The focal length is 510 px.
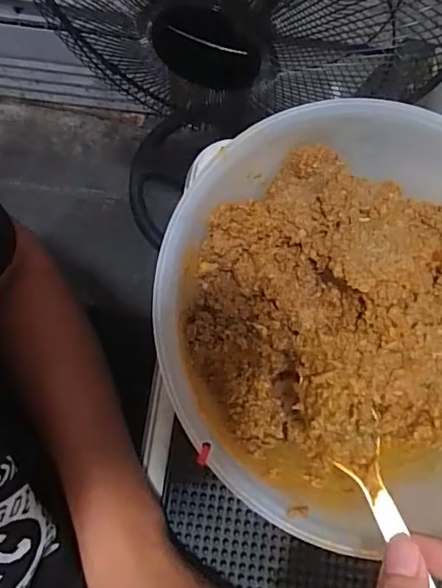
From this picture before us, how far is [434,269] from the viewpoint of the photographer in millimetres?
323

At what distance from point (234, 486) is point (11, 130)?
1140mm

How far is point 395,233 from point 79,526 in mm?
257

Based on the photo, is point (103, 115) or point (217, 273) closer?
point (217, 273)

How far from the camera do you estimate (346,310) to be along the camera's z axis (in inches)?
12.88

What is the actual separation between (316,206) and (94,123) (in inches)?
39.35

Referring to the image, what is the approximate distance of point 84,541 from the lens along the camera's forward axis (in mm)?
321

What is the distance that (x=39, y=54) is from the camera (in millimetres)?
978

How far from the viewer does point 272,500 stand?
10.52 inches

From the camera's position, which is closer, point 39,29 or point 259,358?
point 259,358

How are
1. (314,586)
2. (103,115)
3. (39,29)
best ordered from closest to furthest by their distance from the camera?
(314,586), (39,29), (103,115)

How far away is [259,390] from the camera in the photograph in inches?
13.12

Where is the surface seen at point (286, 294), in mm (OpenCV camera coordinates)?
(40, -2, 316)

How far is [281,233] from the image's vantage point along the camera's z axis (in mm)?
328

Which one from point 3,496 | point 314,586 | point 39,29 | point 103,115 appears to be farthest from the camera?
point 103,115

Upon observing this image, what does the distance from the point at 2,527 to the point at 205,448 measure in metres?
0.14

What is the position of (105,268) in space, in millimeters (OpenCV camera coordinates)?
(-246, -61, 1086)

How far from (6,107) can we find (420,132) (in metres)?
1.14

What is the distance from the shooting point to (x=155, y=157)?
1.13 meters

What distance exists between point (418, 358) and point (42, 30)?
3.026 ft

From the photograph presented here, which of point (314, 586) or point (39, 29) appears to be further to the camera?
point (39, 29)

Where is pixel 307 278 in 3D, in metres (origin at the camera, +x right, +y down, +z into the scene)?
(0.057, -0.013, 0.342)

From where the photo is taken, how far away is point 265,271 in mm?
315
